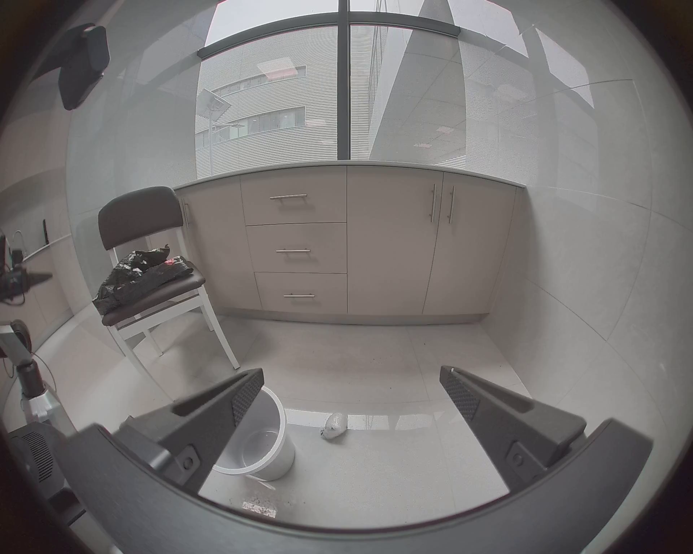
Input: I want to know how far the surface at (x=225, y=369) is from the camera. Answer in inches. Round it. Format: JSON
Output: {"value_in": 27}
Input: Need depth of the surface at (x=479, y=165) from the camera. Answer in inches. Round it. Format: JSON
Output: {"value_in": 34}
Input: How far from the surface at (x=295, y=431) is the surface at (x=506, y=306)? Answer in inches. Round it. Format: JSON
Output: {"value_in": 41}
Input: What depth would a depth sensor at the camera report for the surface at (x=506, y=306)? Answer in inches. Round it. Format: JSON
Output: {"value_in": 29}
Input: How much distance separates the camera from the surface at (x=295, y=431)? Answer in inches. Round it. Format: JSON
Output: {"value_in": 19}
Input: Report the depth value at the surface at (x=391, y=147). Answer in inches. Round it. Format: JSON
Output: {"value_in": 38}
